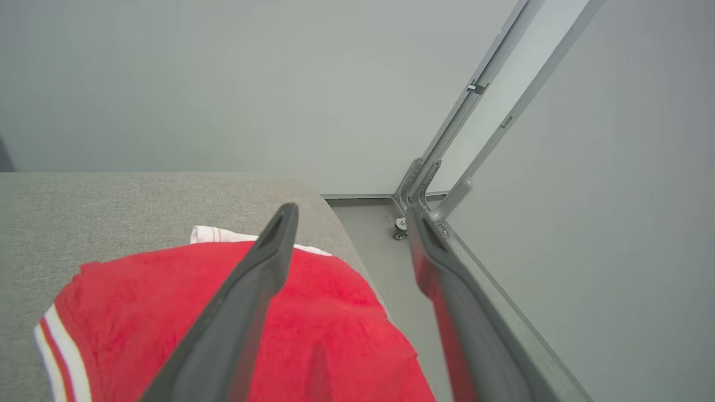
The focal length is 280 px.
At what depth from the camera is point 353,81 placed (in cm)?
61.7

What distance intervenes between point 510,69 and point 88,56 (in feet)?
2.894

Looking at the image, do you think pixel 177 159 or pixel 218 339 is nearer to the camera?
pixel 218 339

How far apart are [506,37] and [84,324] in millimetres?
896

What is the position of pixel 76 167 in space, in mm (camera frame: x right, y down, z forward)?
(-528, -63, 495)

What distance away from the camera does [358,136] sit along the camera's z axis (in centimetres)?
72.2

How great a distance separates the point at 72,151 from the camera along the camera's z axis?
1.562 ft

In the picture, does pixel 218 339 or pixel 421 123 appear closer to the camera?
pixel 218 339

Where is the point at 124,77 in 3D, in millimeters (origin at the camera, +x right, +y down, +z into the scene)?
(-388, -206, 440)

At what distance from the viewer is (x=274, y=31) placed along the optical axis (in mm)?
493

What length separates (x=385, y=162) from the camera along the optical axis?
82.4 centimetres

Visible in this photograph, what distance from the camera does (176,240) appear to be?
0.865ft

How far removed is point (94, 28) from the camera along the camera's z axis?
38.5cm

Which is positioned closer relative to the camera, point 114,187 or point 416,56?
point 114,187

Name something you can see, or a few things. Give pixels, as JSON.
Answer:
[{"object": "garment", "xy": [118, 314]}]

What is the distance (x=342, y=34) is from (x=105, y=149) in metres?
0.501

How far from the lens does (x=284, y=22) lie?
1.603ft

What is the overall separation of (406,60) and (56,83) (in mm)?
643
